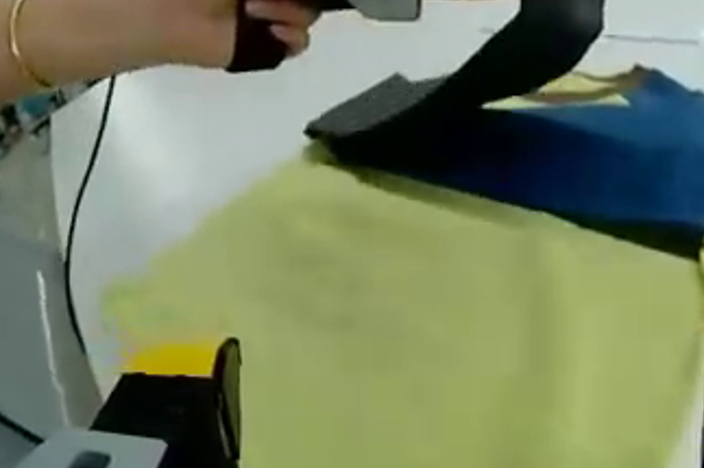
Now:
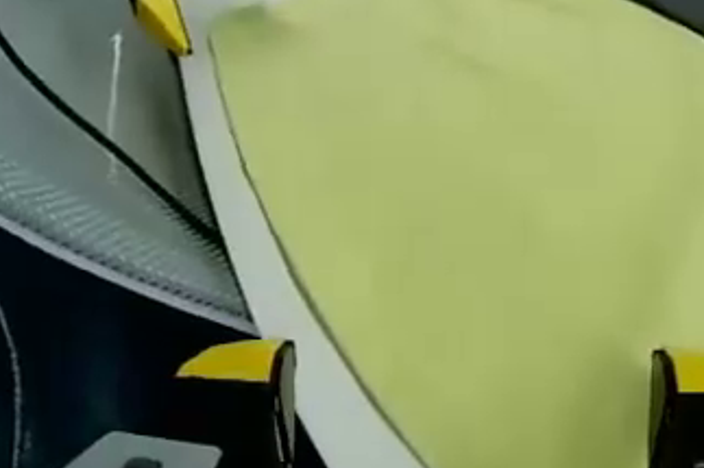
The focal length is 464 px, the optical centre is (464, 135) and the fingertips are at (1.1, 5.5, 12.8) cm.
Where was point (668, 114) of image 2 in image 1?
[513, 320]
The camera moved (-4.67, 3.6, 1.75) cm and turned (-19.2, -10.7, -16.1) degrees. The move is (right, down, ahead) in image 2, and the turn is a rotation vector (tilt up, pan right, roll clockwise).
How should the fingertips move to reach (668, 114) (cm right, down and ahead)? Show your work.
In image 1: (513, 320)
Lens distortion: too large to triangulate
Depth: about 19.7 cm
Right of the camera: about 9.3 cm
Down from the camera: about -1.0 cm
From the fingertips = (right, down, depth) - fingertips = (9.3, -1.0, 19.7) - (1.1, 5.5, 12.8) = (8.2, -6.5, 6.9) cm
Between the fingers? no
